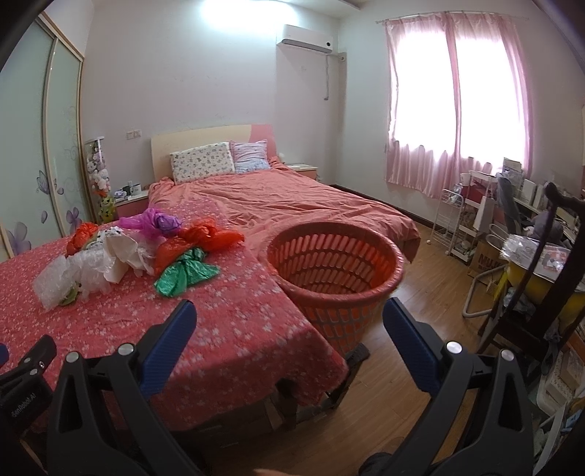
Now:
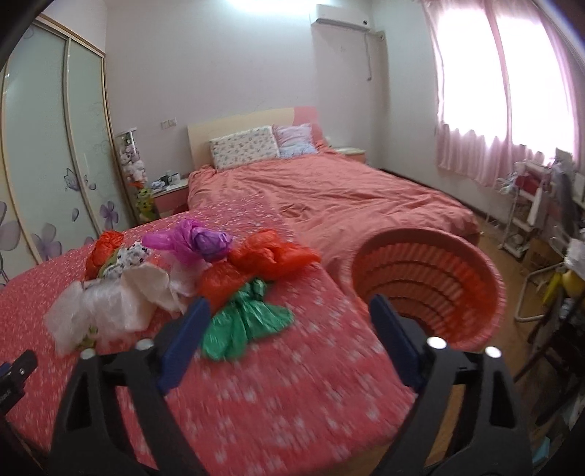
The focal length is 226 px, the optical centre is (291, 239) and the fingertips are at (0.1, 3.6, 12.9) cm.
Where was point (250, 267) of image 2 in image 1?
[193, 238]
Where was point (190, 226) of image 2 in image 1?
[154, 211]
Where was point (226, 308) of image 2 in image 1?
[174, 264]
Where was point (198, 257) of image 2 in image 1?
[158, 232]
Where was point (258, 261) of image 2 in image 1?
[197, 233]
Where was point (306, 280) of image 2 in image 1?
[232, 252]
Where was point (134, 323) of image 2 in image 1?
[110, 277]
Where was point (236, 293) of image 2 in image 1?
[182, 256]
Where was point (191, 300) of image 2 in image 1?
[152, 261]
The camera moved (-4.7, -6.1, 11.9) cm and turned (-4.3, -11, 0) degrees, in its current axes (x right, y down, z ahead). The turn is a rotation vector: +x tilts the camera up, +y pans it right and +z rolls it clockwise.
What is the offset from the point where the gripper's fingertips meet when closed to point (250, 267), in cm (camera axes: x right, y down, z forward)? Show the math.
Same point in image 1: (193, 238)
Lens distortion: small
Corrected for the turn = (193, 238) rotated by (4.3, 11, 0) degrees = (241, 222)
Shift in y = 222 − 267 = -45 px
Pixels from centre = 222 − 239 = -17 px
Depth = (focal length × move down − pixels from centre × move ahead) / shift = (226 × (-6.1) − (-17) × 11.9) / (-45) = (-1378.6 − (-202.3)) / (-45) = -1176.3 / (-45) = 26.1 cm
Right of the camera = (x − centre x) × depth / focal length = (250 − 291) × 26.1 / 226 = -4.7 cm
Down from the camera = (y − centre y) × depth / focal length = (267 − 239) × 26.1 / 226 = 3.2 cm
From the fingertips = (right, down, depth) − fingertips = (-4.7, 3.2, 26.1) − (0.1, 3.6, 12.9) = (-4.8, -0.4, 13.2) cm
Between the fingers? no
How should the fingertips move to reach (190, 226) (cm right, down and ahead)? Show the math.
Same point in image 1: (154, 211)
Lens distortion: too large to triangulate
Estimated depth ≈ 27.4 cm
Right of the camera ≈ -13.2 cm
Down from the camera ≈ -1.7 cm
From the fingertips = (right, down, depth) − fingertips = (-13.2, -1.7, 27.4) − (0.1, 3.6, 12.9) = (-13.3, -5.3, 14.5) cm
Between the fingers? no
